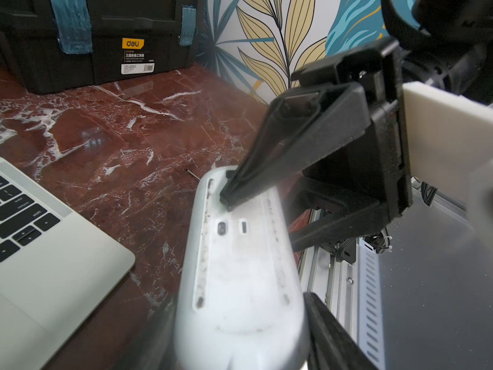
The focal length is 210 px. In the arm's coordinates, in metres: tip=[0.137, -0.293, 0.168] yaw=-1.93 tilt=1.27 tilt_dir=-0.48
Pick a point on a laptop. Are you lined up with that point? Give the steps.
Laptop: pixel (34, 266)
Going straight down, the gripper lands at: (241, 300)
Gap right in the image ≈ -0.153 m
Gap up in the image ≈ 0.056 m
Image right, in the arm's axes = (cos(yaw), sin(yaw)) = (cos(-1.93), sin(-1.93)) = (-0.352, -0.936)
Image up, in the arm's axes = (-sin(yaw), cos(yaw)) = (0.936, -0.352)
Move = gap right × image right + gap up × image up = -0.153 × (-0.352, -0.936) + 0.056 × (0.936, -0.352) = (0.106, 0.123) m
New position = tip + move = (0.137, -0.293) + (0.106, 0.123) = (0.243, -0.170) m
Length of the move = √(0.106² + 0.123²) = 0.162 m
Lined up (within 0.02 m)? 0.162 ≥ 0.02, so no
